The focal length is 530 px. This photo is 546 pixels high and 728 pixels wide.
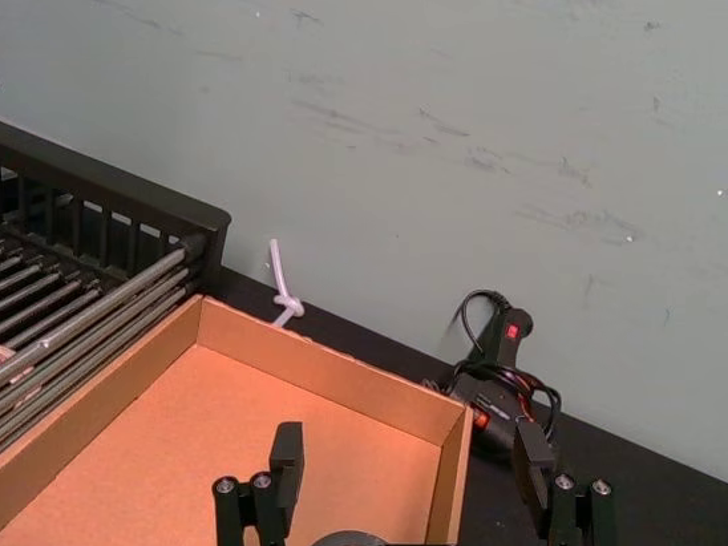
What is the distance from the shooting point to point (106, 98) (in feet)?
1.50

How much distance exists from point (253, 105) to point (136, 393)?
0.761 ft

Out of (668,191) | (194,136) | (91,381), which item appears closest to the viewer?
(91,381)

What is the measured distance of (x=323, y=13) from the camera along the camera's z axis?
0.37 meters

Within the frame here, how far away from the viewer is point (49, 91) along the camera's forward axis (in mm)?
475

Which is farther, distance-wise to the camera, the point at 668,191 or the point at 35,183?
the point at 35,183

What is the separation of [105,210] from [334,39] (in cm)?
19.9

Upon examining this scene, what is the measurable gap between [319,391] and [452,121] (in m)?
0.21

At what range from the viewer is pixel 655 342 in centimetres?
38.8

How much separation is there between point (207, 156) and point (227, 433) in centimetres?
24.0

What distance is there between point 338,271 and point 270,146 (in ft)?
0.38

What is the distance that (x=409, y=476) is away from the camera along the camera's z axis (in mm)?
323

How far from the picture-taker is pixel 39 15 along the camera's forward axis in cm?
45.0

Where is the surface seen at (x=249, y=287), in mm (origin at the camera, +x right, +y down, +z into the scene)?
(-99, 13, 458)

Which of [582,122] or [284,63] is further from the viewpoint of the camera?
[284,63]

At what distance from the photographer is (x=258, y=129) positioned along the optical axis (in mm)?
423

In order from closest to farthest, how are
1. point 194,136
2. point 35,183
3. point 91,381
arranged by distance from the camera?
point 91,381, point 35,183, point 194,136

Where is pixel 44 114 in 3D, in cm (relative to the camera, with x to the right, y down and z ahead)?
(-28.9, -14.3, 48.7)

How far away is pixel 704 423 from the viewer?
1.314 feet

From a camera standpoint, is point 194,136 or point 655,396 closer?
point 655,396

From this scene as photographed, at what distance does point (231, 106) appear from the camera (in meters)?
0.42

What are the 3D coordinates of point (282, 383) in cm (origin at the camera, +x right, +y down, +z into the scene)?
(-5.6, 7.6, 36.5)

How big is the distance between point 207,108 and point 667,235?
0.36 m
